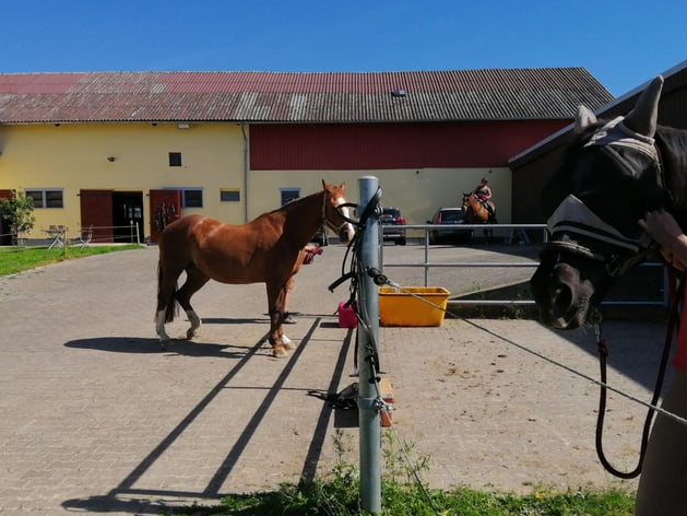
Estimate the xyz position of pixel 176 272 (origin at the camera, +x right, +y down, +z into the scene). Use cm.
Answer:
(-237, 21, 806)

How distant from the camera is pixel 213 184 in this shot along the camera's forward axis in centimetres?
3028

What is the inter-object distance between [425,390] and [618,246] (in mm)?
4103

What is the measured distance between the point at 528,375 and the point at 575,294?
4801 millimetres

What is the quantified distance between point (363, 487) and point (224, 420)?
82.7 inches

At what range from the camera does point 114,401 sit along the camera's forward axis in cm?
546

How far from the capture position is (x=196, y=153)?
1195 inches

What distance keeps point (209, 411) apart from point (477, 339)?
4515 mm

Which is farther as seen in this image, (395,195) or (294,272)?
(395,195)

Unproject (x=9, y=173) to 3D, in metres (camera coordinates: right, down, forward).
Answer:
(-17.80, -4.50, 30.25)

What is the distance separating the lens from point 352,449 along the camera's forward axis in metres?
4.25

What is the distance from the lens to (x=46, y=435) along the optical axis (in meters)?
4.57

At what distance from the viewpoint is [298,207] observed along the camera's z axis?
7.62 meters

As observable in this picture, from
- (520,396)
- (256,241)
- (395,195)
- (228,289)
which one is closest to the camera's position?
(520,396)

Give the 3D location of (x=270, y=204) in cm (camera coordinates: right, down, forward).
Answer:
(-383, -276, 2989)

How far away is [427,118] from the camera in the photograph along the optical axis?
30.0 metres

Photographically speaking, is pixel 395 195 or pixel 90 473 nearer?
pixel 90 473

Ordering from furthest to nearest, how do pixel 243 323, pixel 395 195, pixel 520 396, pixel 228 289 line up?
pixel 395 195 > pixel 228 289 > pixel 243 323 > pixel 520 396

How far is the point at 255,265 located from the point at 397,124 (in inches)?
949

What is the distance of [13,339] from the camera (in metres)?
8.32

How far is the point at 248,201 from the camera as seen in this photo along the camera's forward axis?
3024cm

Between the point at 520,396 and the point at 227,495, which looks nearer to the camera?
the point at 227,495

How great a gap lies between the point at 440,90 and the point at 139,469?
33.1m
